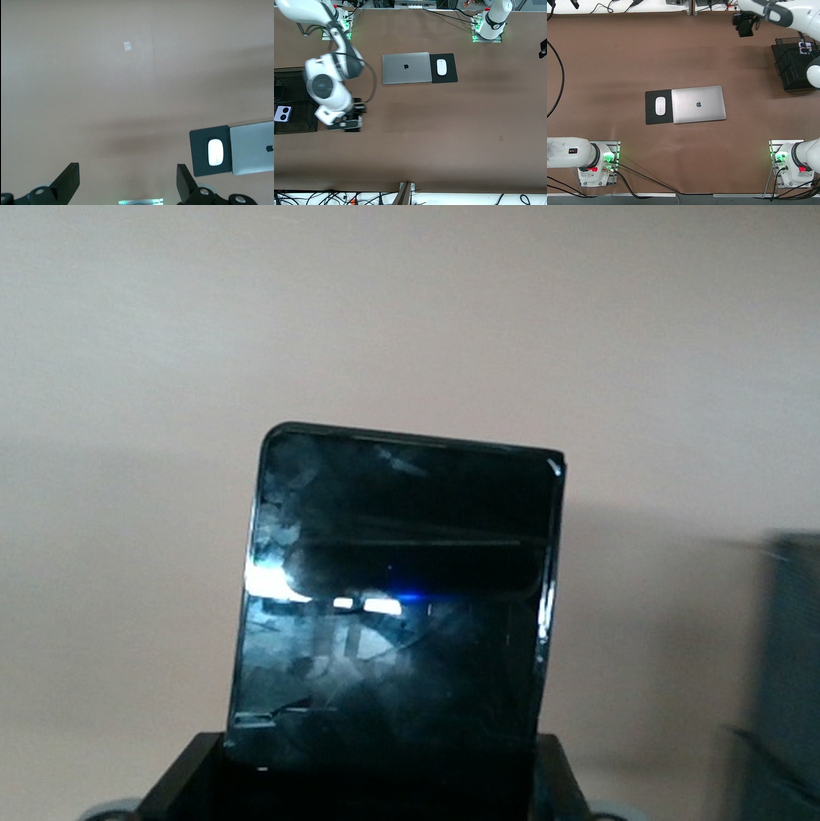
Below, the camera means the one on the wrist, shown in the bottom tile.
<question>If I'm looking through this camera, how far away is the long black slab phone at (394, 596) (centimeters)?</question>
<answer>14cm</answer>
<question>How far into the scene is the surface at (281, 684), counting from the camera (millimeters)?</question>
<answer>136mm</answer>
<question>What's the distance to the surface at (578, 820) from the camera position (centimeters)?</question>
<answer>11cm</answer>
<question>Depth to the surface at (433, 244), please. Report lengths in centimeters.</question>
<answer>35cm</answer>
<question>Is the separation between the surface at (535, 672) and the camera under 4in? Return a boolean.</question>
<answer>False</answer>
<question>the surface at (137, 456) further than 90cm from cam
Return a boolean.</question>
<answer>False</answer>
